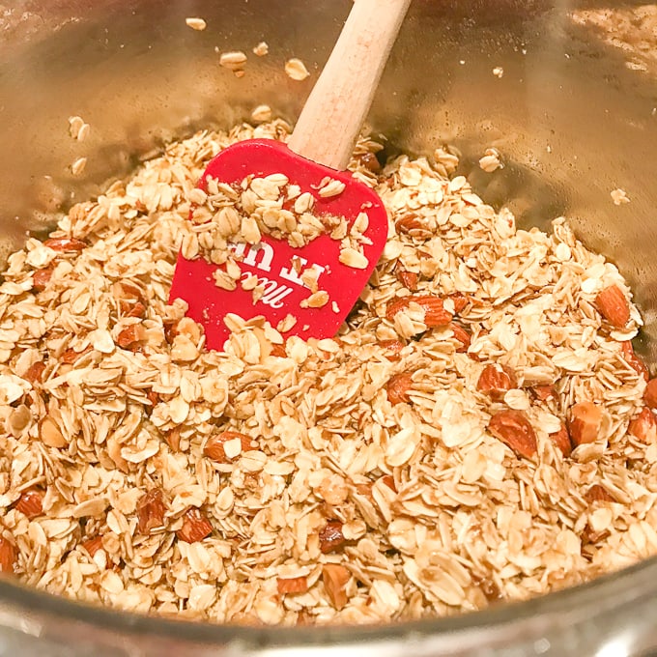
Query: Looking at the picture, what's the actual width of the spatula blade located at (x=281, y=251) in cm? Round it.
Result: Side to side, the width of the spatula blade located at (x=281, y=251) is about 6 cm.
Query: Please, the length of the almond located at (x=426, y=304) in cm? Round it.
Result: The longest measurement of the almond located at (x=426, y=304) is around 2 cm.
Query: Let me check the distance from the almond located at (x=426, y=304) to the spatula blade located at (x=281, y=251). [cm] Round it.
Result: The segment joining the almond located at (x=426, y=304) and the spatula blade located at (x=281, y=251) has a length of 5 cm.
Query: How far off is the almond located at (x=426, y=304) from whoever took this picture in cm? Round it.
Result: The distance from the camera to the almond located at (x=426, y=304) is 35 cm.
